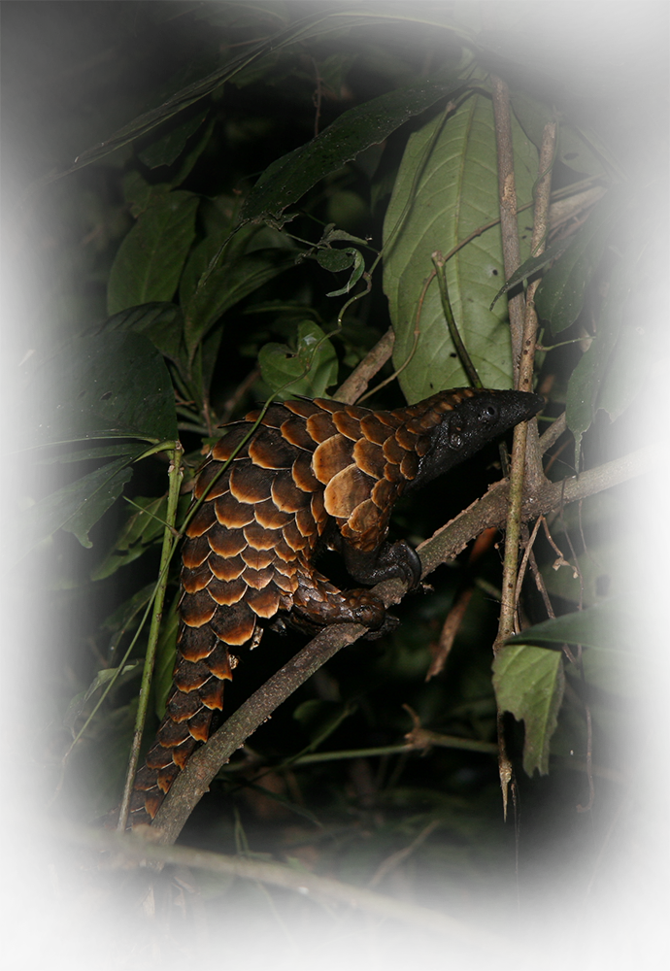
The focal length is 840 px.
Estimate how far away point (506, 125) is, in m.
0.755
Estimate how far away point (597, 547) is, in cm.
88.5
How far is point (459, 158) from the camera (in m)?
0.782
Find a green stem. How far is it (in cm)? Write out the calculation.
Pixel: (154, 622)
Endpoints: (122, 826), (178, 442)
Span in the image = √((178 − 122)² + (826 − 442)²) = 388 px
Actual span ≈ 29.4 cm
Depth = focal length × actual span ÷ span in the image = 840 × 29.4 ÷ 388 = 63.6 cm
